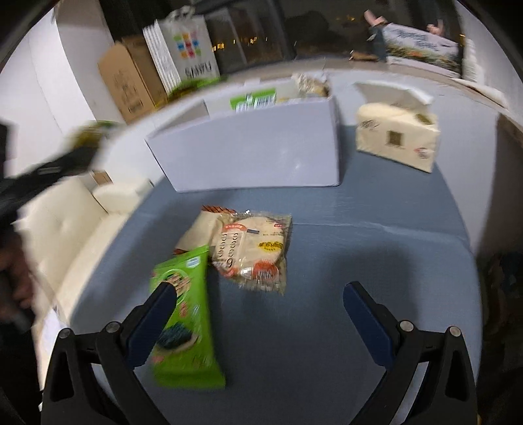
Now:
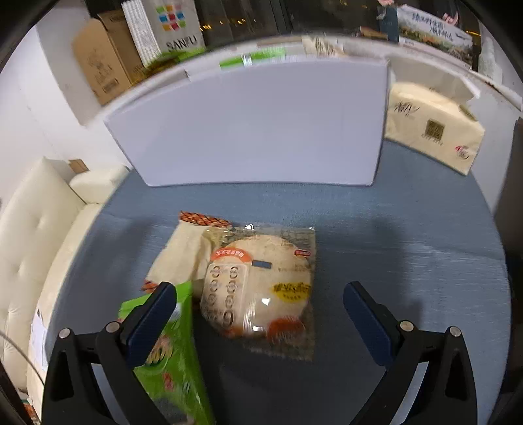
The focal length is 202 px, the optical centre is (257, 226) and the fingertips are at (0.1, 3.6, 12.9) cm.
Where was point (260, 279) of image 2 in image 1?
[251, 240]
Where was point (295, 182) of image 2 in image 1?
[282, 185]
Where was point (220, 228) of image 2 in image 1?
[229, 214]
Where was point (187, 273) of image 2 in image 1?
[205, 241]
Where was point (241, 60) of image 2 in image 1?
[245, 98]
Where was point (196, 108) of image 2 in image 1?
[214, 137]
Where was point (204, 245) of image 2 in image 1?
[218, 224]
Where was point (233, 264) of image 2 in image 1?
[235, 232]
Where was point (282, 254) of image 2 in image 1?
[266, 226]
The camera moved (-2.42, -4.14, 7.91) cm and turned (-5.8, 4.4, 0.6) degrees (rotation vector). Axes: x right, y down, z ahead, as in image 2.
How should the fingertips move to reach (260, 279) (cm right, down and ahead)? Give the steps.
Same point in image 1: (251, 240)
Lens distortion: small
With the camera's turn undone = (251, 240) rotated by (5.8, -4.4, -0.6) degrees = (235, 220)
Disparity in y = 220 - 279 = -59 px
Pixels from centre = 220 - 226 = -6 px
Depth = (focal length × move down - pixels from centre × move ahead) / disparity = (202 × (-4.14) - (-6) × 7.91) / (-59) = (-836.28 - (-47.46)) / (-59) = -788.82 / (-59) = 13.4 cm
Right of the camera = (x - centre x) × depth / focal length = (260 - 257) × 13.4 / 202 = 0.2 cm
Down from the camera = (y - centre y) × depth / focal length = (279 - 226) × 13.4 / 202 = 3.5 cm
From the fingertips = (right, down, depth) - fingertips = (0.2, 3.5, 13.4) - (0.1, 3.6, 12.9) = (0.1, -0.1, 0.5) cm
Would the fingertips close on that exact spot? yes
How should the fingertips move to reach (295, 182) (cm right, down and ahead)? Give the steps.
Same point in image 1: (282, 185)
Lens distortion: small
With the camera's turn undone = (282, 185) rotated by (5.8, -4.4, -0.6) degrees = (266, 163)
Disparity in x = 266 - 295 = -29 px
Pixels from centre = 266 - 257 = 9 px
Depth = (focal length × move right - pixels from centre × move ahead) / disparity = (202 × (-2.42) - 9 × 7.91) / (-29) = (-488.84 - 71.19) / (-29) = -560.03 / (-29) = 19.3 cm
Right of the camera = (x - centre x) × depth / focal length = (295 - 257) × 19.3 / 202 = 3.6 cm
Down from the camera = (y - centre y) × depth / focal length = (182 - 226) × 19.3 / 202 = -4.2 cm
From the fingertips = (right, down, depth) - fingertips = (3.6, -4.2, 19.3) - (0.1, 3.6, 12.9) = (3.5, -7.8, 6.4) cm
Would the fingertips close on that exact spot? no
